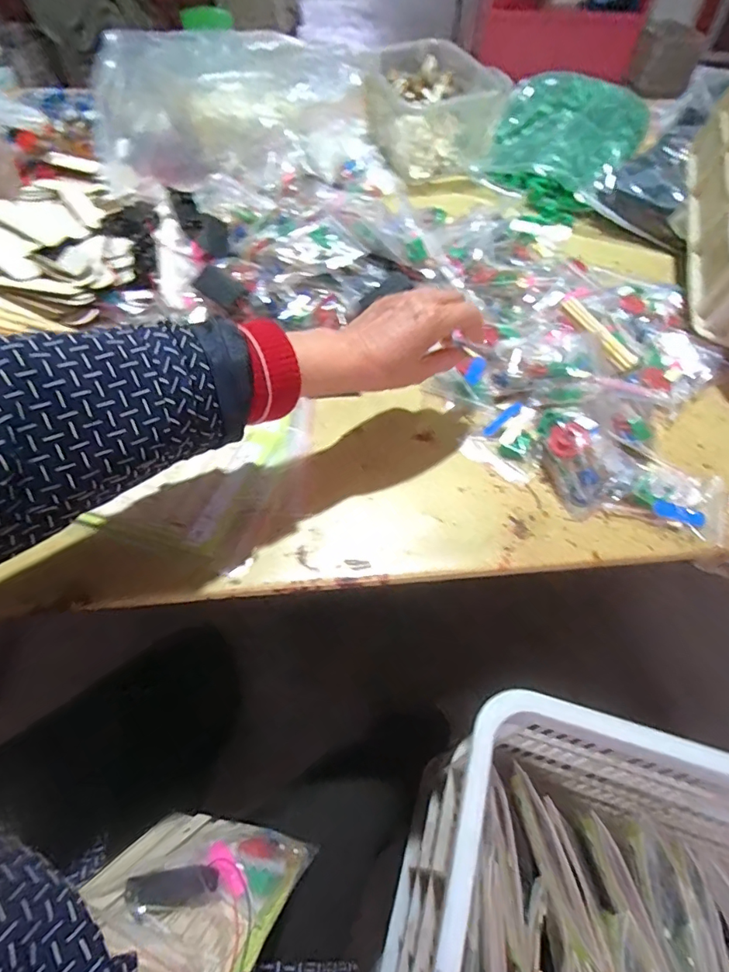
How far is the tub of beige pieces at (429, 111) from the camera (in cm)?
85.4
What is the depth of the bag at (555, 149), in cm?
79.8
